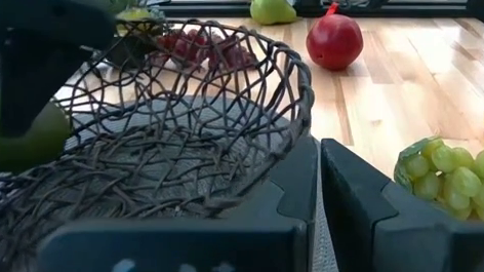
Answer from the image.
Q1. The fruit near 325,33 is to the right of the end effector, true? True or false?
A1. true

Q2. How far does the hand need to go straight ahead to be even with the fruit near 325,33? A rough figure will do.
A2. 33cm

